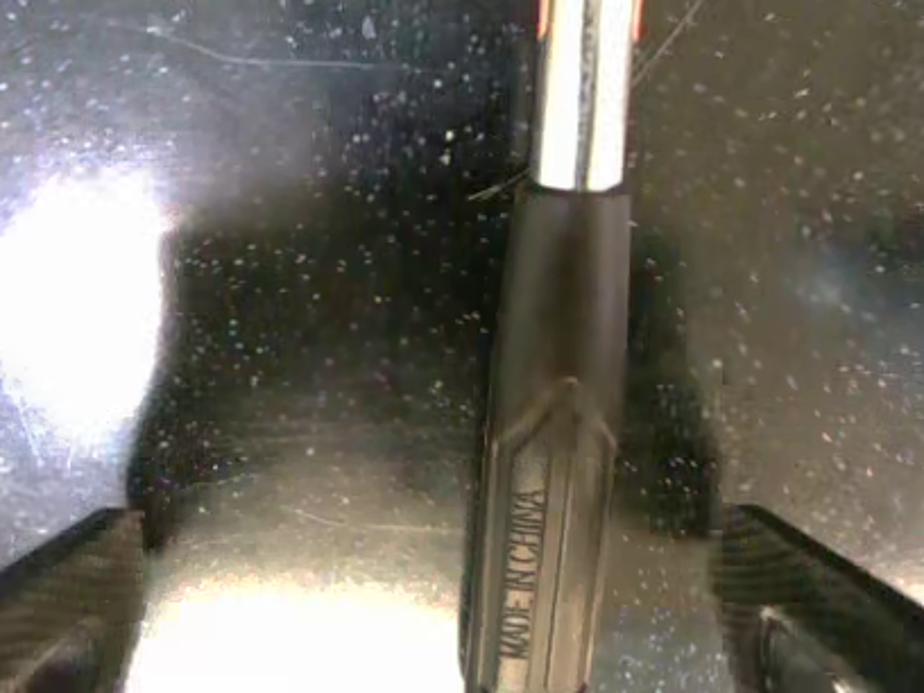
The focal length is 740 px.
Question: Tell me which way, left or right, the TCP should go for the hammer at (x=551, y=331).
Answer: With respect to the fingers, the hammer at (x=551, y=331) is located on the right.

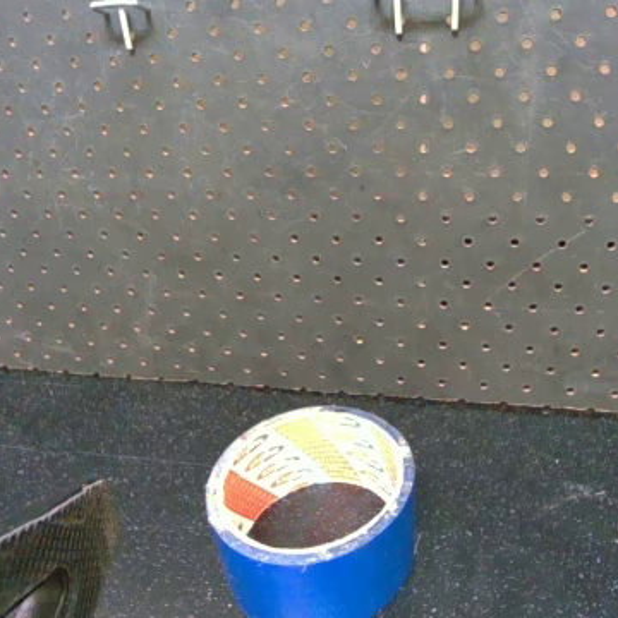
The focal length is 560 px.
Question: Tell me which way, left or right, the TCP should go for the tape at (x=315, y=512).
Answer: With respect to the fingers, the tape at (x=315, y=512) is located on the left.

